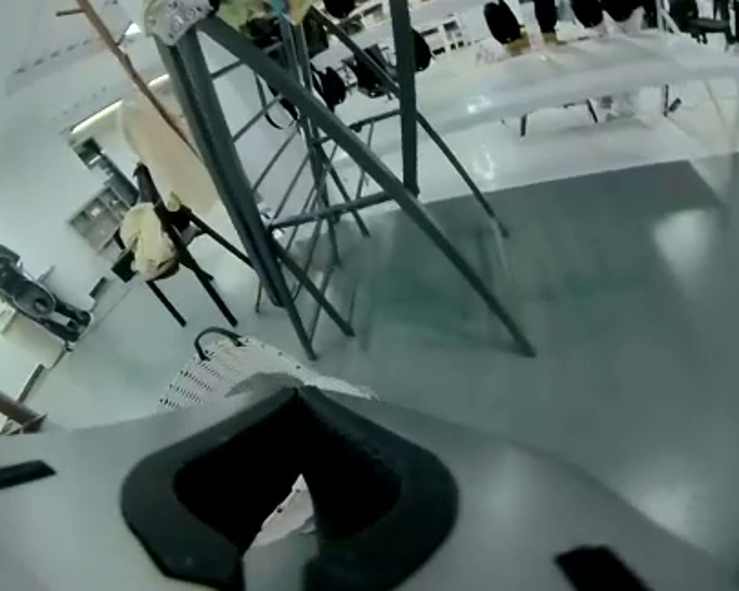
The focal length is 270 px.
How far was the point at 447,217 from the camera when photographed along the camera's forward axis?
44.59 inches

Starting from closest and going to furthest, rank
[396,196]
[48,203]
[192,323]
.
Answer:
[396,196] < [192,323] < [48,203]

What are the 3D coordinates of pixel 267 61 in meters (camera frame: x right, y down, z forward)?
(-0.097, -0.248, 0.214)

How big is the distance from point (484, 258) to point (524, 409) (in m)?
0.501

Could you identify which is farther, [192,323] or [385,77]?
[192,323]

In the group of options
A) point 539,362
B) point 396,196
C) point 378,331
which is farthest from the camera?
point 378,331

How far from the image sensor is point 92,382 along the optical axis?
1487 mm

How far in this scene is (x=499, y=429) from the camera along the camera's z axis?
66.1cm

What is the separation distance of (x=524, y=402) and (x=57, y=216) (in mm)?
5327

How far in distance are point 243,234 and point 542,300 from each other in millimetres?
831

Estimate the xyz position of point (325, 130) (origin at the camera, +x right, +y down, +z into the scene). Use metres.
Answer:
(-0.044, -0.189, 0.279)

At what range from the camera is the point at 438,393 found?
74.7 cm

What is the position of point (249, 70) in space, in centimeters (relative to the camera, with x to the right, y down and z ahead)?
(-44.0, -89.5, 79.8)

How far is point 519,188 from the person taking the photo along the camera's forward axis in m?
1.081

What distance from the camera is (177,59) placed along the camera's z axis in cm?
19.9

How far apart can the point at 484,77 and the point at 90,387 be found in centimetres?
328.0

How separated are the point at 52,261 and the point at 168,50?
471.8 centimetres

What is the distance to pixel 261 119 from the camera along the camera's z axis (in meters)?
0.890

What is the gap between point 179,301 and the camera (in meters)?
1.653

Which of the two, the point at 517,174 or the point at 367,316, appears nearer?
the point at 367,316

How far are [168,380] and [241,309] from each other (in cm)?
55.8

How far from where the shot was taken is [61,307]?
2025 mm

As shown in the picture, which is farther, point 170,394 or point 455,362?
point 455,362
